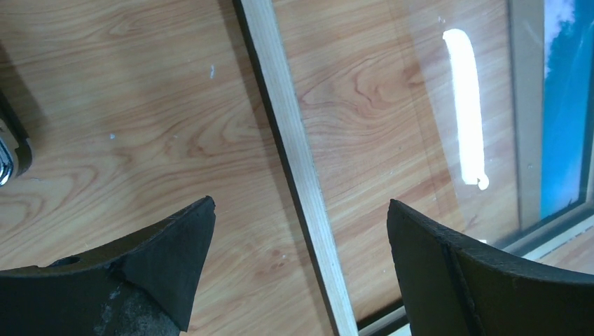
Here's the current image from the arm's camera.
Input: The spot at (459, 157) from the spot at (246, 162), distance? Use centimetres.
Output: 18.4 cm
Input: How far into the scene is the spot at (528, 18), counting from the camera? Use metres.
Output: 0.240 m
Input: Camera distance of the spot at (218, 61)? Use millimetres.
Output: 171 mm
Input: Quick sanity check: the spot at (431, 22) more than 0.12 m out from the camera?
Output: yep
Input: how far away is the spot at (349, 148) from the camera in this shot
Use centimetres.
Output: 21.8 cm
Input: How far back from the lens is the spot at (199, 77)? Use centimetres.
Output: 17.0 cm
